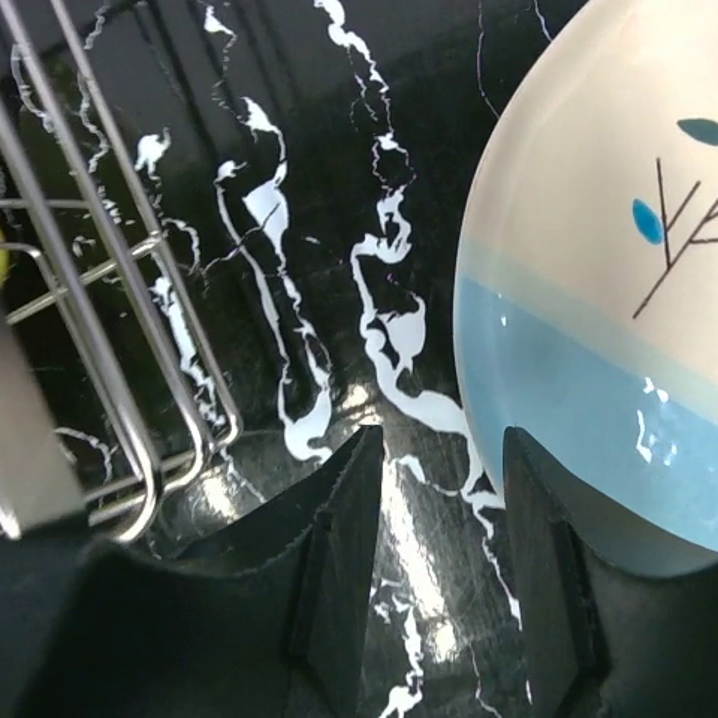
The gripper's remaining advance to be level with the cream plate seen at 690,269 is 0.038 m.
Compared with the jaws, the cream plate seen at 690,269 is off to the right.
